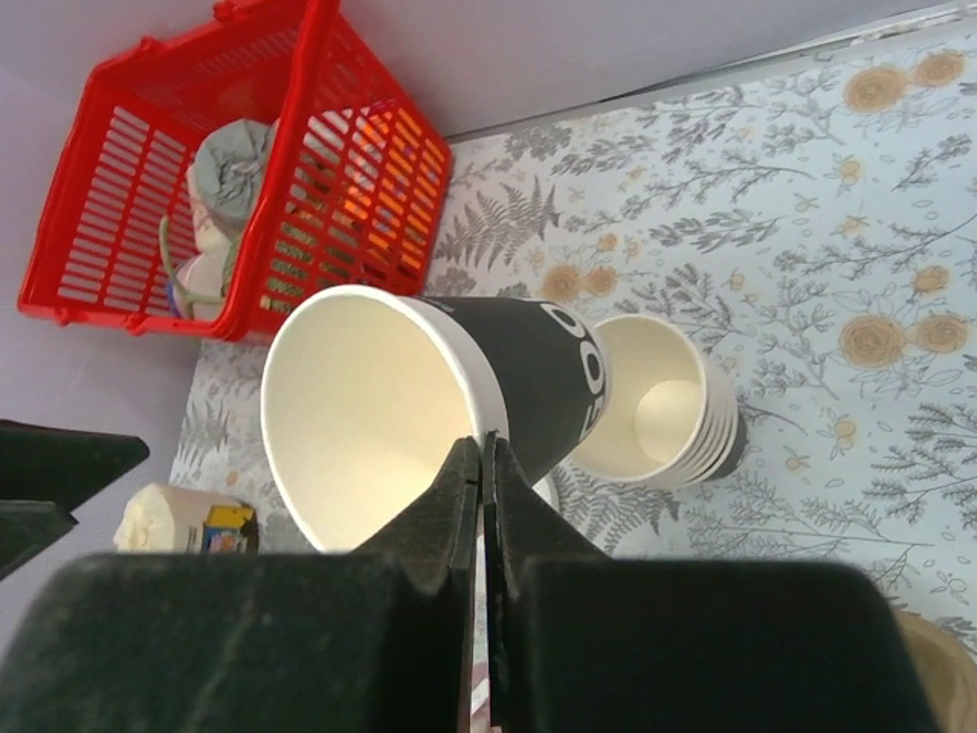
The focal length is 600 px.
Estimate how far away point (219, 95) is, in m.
0.700
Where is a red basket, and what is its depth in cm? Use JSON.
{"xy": [269, 60], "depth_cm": 60.8}
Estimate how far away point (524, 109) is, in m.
0.646
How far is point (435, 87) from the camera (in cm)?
63.9
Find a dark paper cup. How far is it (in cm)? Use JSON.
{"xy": [377, 377], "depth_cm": 21.0}
